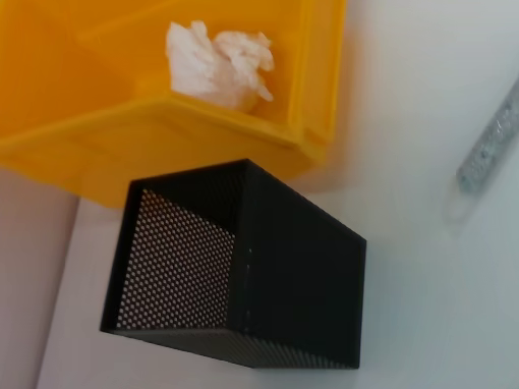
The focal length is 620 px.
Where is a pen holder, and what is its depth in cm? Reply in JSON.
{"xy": [236, 272], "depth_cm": 24.2}
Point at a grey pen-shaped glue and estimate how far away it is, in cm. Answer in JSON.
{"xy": [471, 178], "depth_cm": 31.0}
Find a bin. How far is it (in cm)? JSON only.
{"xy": [94, 121], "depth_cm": 31.1}
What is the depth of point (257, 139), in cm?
31.5
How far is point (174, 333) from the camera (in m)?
0.252
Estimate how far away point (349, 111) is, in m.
0.383
